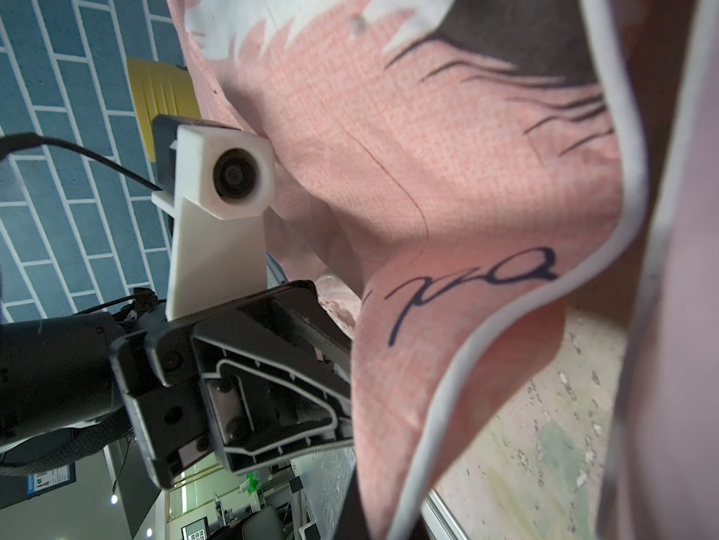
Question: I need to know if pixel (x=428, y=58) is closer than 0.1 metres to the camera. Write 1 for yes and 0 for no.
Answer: 1

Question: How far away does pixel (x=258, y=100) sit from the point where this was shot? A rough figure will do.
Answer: Roughly 0.11 metres.

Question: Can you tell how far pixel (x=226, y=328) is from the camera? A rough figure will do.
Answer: Roughly 0.13 metres.

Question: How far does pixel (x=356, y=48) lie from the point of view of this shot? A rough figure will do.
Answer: Roughly 0.07 metres.

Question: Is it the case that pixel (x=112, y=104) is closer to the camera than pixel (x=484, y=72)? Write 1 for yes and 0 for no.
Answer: 0

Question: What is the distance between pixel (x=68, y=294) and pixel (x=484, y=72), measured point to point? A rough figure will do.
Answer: Roughly 0.74 metres.

